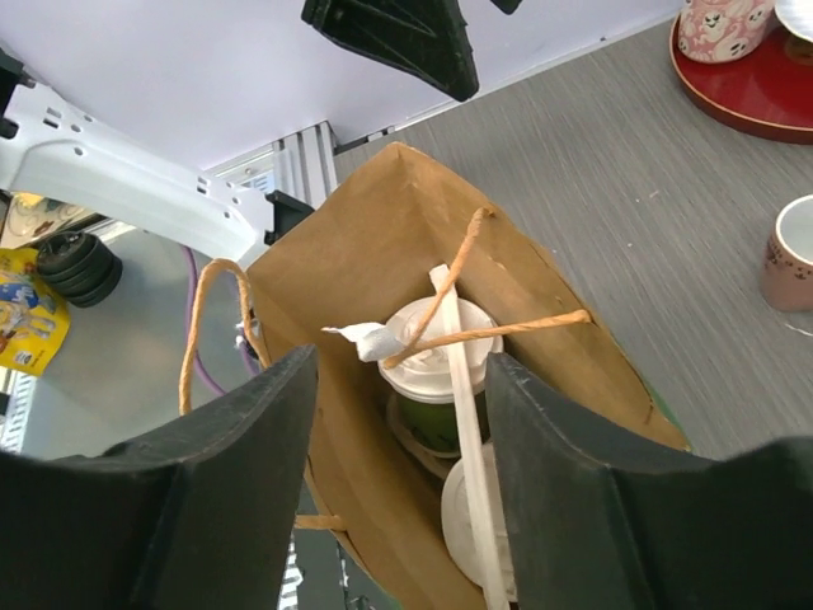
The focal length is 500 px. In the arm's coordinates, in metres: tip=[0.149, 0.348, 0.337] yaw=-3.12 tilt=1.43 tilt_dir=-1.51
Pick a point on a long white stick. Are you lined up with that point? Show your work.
Long white stick: pixel (465, 420)
Spot straight below the gripper: (479, 471)
Gap right in the picture ≈ -0.007 m
Gap up in the picture ≈ 0.031 m
Picture right, in the arm's axes = (cos(yaw), sin(yaw)) = (cos(-3.12), sin(-3.12)) = (-1.000, -0.022)
Picture up, in the arm's axes = (-sin(yaw), cos(yaw)) = (0.022, -1.000)
Move = gap right * picture right + gap up * picture up = -0.007 * (-1.000, -0.022) + 0.031 * (0.022, -1.000) = (0.008, -0.031) m
Goal = tip + move = (0.149, 0.348) + (0.008, -0.031) = (0.157, 0.317) m
Distance to move = sqrt(0.008^2 + (-0.031)^2) = 0.032 m
Lined up (within 0.02 m)? 0.032 >= 0.02, so no
